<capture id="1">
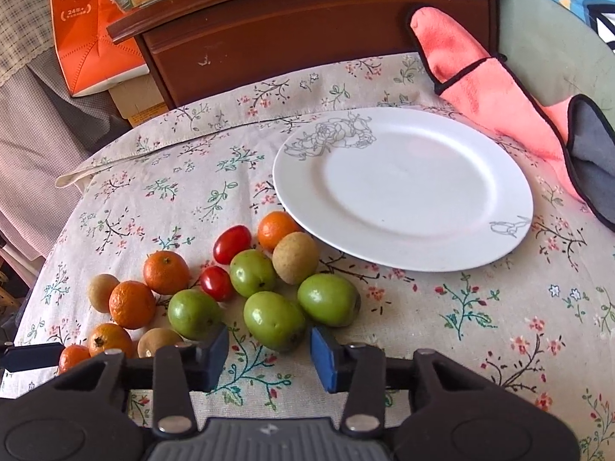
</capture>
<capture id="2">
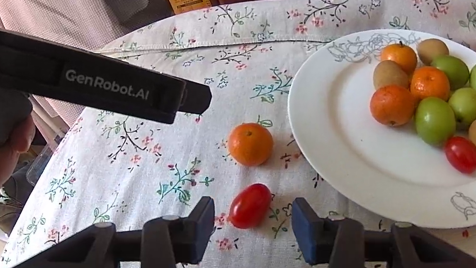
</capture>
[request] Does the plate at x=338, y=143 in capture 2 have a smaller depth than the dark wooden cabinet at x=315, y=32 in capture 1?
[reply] yes
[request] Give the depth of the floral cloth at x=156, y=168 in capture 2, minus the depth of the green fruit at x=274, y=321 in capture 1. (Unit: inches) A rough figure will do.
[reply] 3 in
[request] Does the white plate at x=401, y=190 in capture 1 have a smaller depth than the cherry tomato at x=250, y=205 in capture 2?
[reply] no
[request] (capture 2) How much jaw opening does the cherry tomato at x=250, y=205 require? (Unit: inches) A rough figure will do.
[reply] 1 in
